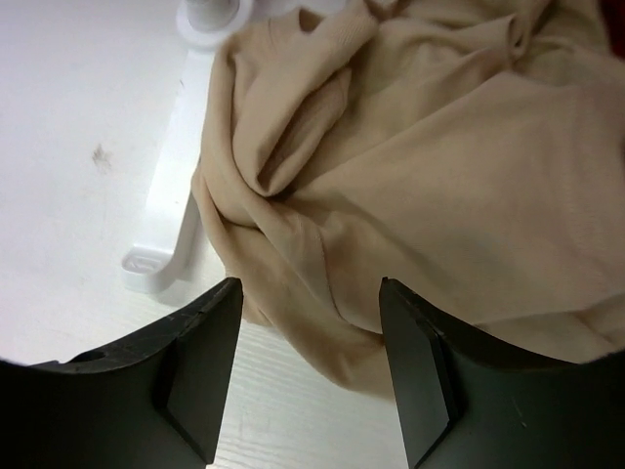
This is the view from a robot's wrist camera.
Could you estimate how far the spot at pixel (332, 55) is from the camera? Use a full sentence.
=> In this image, the depth of the spot at pixel (332, 55) is roughly 0.154 m.
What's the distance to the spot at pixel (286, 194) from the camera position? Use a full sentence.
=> The spot at pixel (286, 194) sits 0.166 m from the camera.
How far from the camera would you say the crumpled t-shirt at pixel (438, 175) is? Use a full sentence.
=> Looking through the camera, the crumpled t-shirt at pixel (438, 175) is about 0.144 m away.
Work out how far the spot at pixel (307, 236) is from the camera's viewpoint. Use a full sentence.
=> From the look of it, the spot at pixel (307, 236) is 0.154 m from the camera.
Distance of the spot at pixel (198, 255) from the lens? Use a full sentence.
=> The image puts the spot at pixel (198, 255) at a depth of 0.246 m.
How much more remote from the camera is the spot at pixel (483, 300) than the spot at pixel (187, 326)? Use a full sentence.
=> From the viewpoint, the spot at pixel (483, 300) is farther than the spot at pixel (187, 326) by approximately 0.043 m.
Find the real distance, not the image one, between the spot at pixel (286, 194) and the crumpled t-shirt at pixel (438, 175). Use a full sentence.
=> From the spot at pixel (286, 194) to the crumpled t-shirt at pixel (438, 175) it is 0.063 m.
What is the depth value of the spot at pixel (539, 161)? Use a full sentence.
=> The spot at pixel (539, 161) lies at roughly 0.140 m from the camera.
